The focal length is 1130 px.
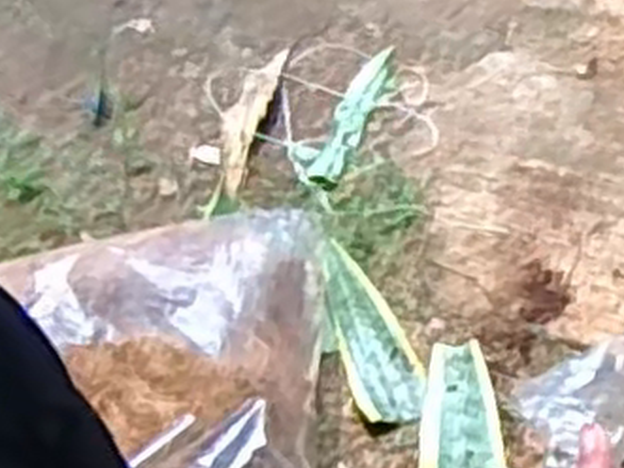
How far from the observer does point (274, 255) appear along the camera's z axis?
2.725 feet

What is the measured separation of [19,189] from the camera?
1.028 m

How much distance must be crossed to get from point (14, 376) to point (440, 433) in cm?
49.8

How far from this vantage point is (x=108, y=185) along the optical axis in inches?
40.34

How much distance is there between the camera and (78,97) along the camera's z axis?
1088mm

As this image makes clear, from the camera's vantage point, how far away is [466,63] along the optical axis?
1053 mm

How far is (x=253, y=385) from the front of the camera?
2.430 feet

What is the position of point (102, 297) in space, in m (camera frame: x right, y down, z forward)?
(-0.131, 0.043, 0.784)

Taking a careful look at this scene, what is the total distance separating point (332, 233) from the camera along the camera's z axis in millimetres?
943

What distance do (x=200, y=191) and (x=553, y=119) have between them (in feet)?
1.017

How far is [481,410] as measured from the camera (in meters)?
0.835

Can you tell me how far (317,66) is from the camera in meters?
1.088

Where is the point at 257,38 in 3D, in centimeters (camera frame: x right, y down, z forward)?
(-4.6, -18.3, 112.2)

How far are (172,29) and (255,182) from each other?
0.712ft

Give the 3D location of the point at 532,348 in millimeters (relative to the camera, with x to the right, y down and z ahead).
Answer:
(169, 88, 858)

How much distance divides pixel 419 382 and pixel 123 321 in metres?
0.225
